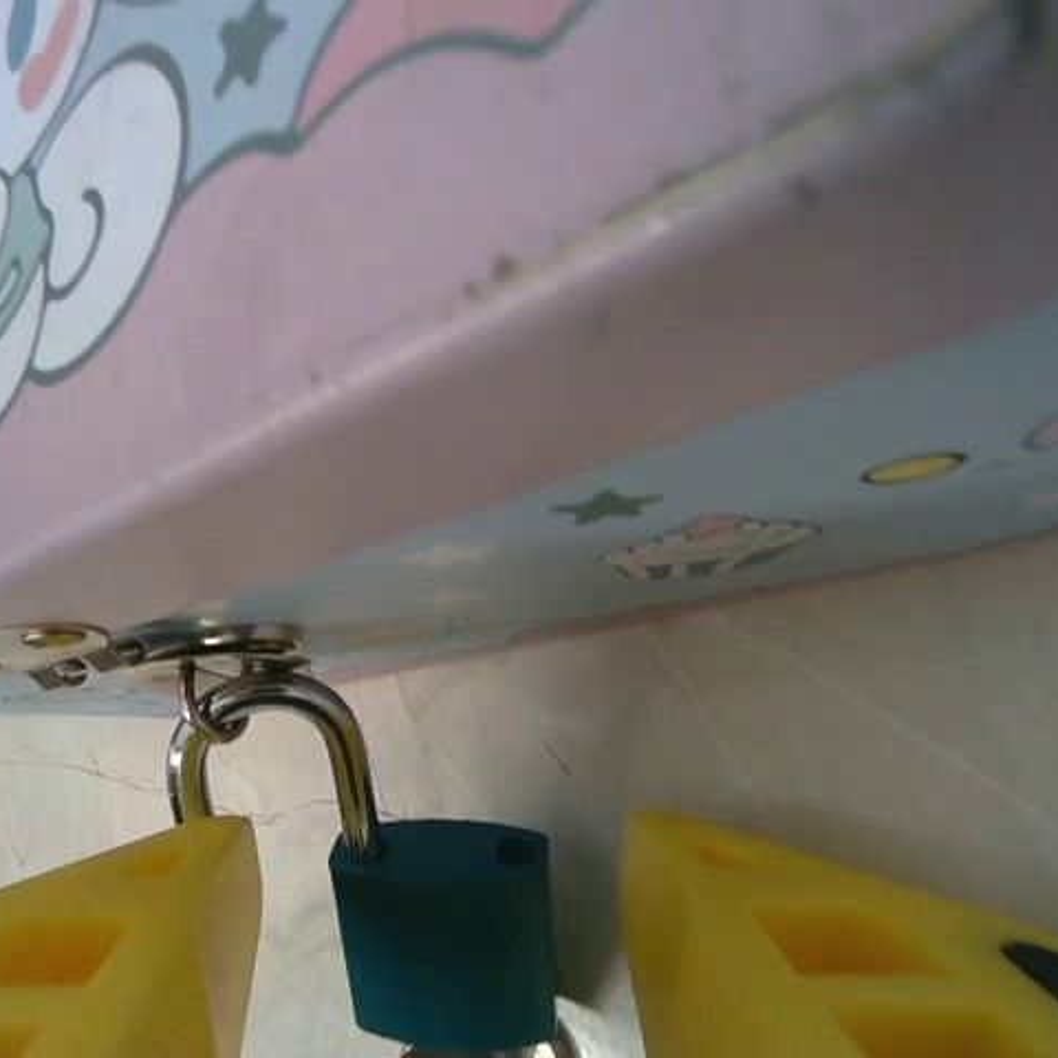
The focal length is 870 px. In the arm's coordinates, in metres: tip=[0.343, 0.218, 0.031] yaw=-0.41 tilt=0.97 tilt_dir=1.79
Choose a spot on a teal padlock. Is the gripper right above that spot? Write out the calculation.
Teal padlock: at (446, 929)
Where the gripper would land: (454, 856)
Gap right in the image: about -0.001 m
Gap up in the image: about -0.007 m
Image right, in the arm's axes = (cos(yaw), sin(yaw)) = (cos(-0.41), sin(-0.41)) = (0.917, -0.399)
Image up, in the arm's axes = (-sin(yaw), cos(yaw)) = (0.399, 0.917)
Move = gap right * image right + gap up * image up = -0.001 * (0.917, -0.399) + (-0.007) * (0.399, 0.917) = (-0.004, -0.006) m
New position = tip + move = (0.343, 0.218) + (-0.004, -0.006) = (0.339, 0.212) m
Distance to move = sqrt((-0.004)^2 + (-0.006)^2) = 0.007 m
Lined up (within 0.02 m)? 0.007 < 0.02, so yes
